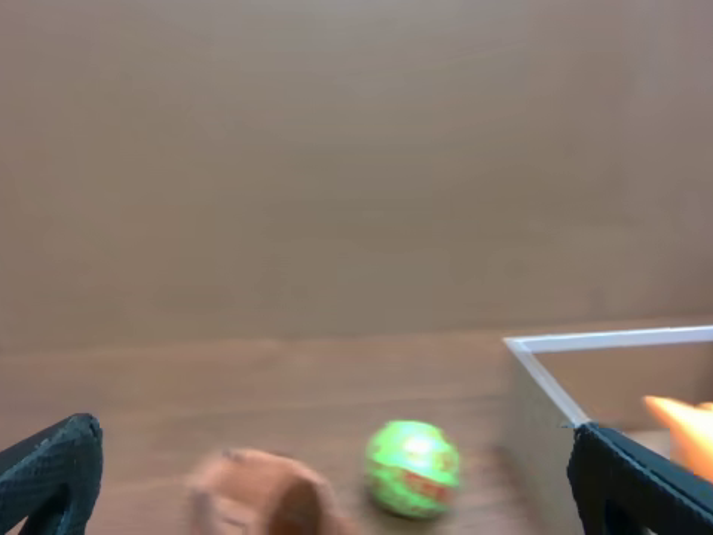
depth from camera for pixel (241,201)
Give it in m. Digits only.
0.579

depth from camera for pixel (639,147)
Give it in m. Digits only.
0.605

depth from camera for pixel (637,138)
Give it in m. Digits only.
0.601

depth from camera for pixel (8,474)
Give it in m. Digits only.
0.067

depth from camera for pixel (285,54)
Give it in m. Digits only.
0.533

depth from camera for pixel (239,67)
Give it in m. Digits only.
0.533

